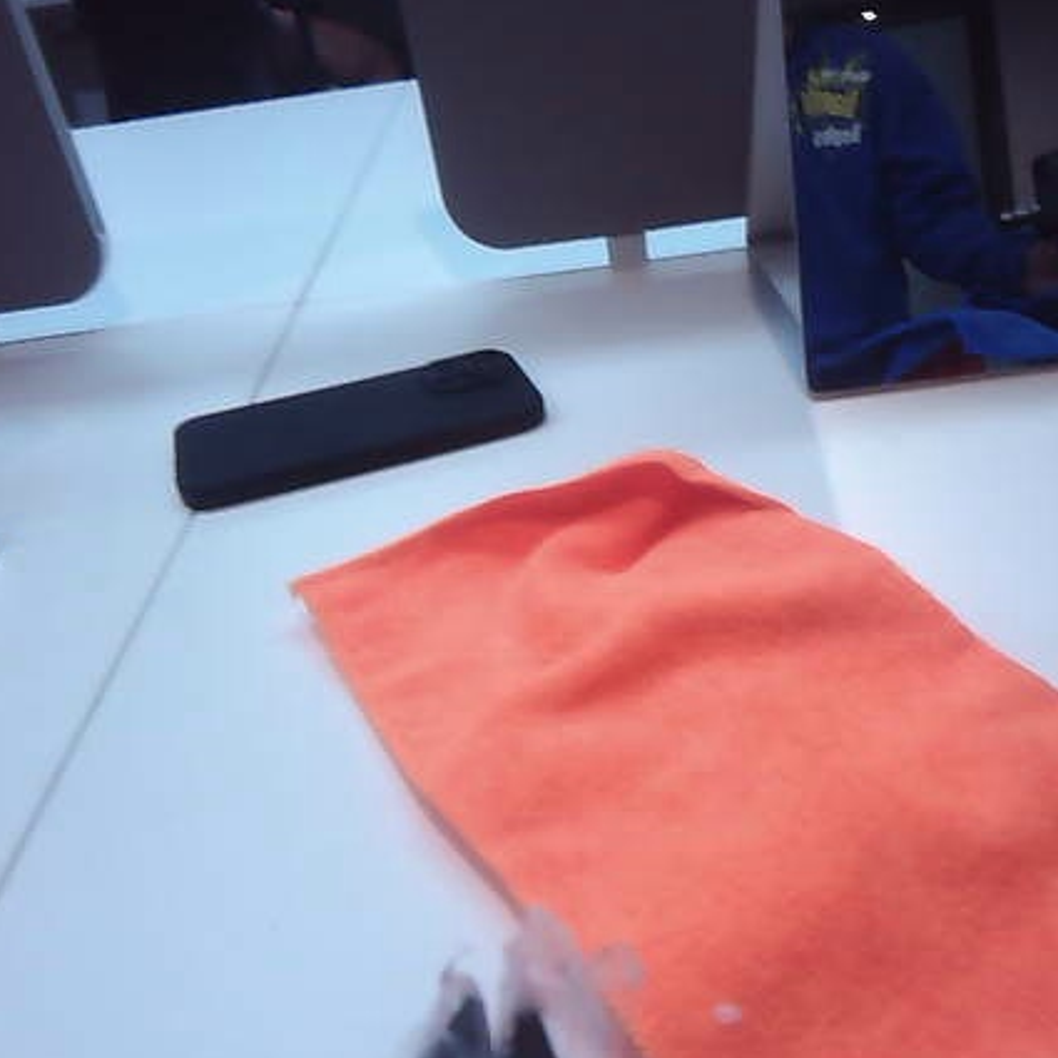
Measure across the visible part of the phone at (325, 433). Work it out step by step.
True span ≈ 16.0 cm
Edges: (176, 470), (532, 384)
Span in the image = √((532 − 176)² + (470 − 384)²) = 366 px
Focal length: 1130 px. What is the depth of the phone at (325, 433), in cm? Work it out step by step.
Depth = focal length × true span ÷ span in the image = 1130 × 16.0 ÷ 366 = 49.4 cm
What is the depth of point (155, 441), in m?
0.54
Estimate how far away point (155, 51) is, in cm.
294.3
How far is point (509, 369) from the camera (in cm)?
53.6
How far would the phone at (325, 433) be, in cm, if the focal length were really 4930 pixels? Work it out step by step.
Depth = focal length × true span ÷ span in the image = 4930 × 16.0 ÷ 366 = 215.5 cm
